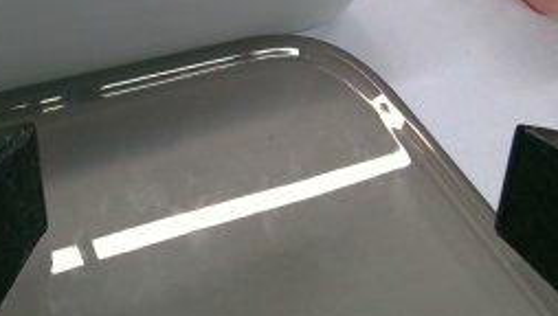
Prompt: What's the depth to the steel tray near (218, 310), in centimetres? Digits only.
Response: 11.4

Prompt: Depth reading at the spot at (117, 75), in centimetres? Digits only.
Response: 13.4

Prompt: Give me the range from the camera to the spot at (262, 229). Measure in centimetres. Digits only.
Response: 12.8

